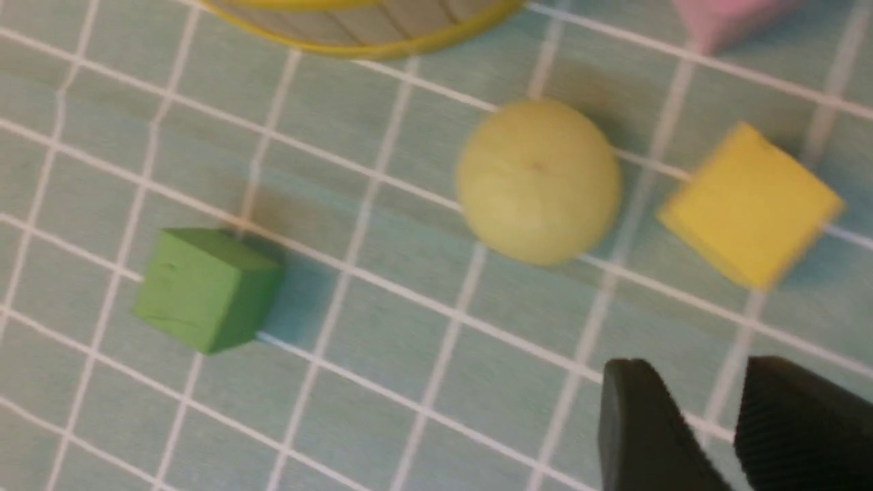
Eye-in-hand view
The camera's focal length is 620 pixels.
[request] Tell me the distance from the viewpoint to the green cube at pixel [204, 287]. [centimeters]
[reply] roughly 22.8 cm
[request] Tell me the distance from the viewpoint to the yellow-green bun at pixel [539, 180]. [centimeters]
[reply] roughly 20.0 cm
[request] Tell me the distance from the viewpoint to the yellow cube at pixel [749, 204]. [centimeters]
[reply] roughly 18.9 cm
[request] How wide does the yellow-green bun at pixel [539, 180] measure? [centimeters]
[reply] roughly 5.8 cm
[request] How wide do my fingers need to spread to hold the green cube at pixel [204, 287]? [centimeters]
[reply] roughly 4.9 cm
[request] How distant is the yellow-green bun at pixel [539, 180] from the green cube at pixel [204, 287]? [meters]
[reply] roughly 0.128 m
